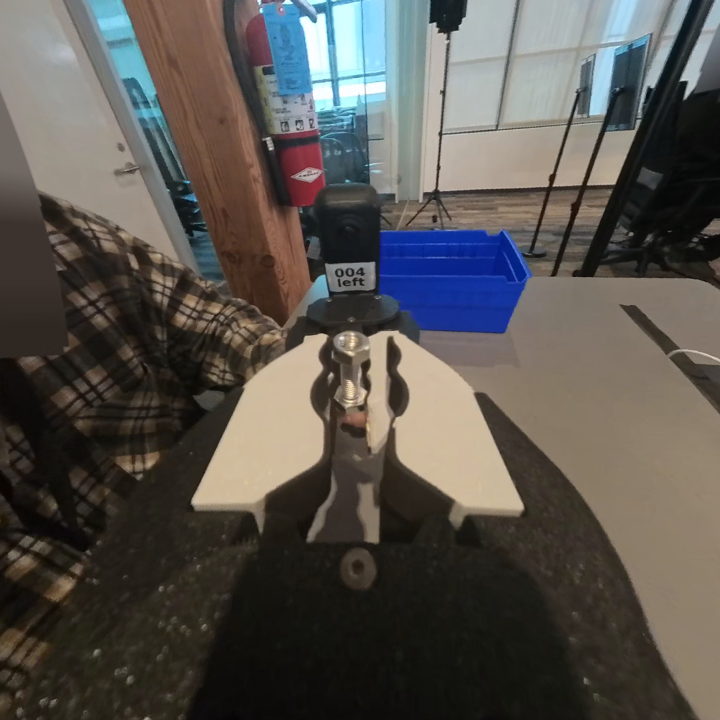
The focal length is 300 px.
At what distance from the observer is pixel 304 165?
0.647 m

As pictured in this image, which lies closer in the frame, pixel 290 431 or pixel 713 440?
pixel 290 431

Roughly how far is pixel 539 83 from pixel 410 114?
5.062 feet

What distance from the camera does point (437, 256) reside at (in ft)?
1.995

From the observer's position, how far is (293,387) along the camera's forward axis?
9.4cm

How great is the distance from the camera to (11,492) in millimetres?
237

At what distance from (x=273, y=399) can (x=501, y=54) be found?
5.283 m

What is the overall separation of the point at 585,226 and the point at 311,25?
12.780ft

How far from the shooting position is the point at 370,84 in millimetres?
3776

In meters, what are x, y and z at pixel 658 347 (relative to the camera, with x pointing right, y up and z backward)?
(0.427, 0.018, -0.432)

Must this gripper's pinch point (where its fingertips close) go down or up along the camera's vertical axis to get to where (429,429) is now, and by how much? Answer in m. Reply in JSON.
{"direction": "down", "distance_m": 0.028}

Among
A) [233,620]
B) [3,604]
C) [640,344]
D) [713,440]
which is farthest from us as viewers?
[640,344]

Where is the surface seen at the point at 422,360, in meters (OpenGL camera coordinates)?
(0.022, 0.000, -0.108)

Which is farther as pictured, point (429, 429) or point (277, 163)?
point (277, 163)

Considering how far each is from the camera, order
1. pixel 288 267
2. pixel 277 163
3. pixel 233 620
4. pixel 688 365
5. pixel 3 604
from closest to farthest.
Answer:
pixel 233 620, pixel 3 604, pixel 688 365, pixel 277 163, pixel 288 267

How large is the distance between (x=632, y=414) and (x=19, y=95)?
2.330 m

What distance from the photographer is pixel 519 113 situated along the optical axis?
3835mm

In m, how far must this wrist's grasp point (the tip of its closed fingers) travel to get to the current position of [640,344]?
0.504

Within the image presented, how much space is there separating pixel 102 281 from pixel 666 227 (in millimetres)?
2552

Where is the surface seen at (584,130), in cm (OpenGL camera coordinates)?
(278.3, 284.8, -374.6)

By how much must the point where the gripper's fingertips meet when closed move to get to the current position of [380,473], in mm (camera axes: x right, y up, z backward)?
(22, -127, -171)

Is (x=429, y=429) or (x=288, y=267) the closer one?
(x=429, y=429)

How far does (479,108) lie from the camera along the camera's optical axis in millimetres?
3876

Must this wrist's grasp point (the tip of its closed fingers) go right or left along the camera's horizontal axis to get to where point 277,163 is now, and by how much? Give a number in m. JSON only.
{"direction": "left", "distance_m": 0.173}

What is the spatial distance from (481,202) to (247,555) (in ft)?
15.829

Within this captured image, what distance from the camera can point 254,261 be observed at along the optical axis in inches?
29.59

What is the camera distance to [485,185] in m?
4.310
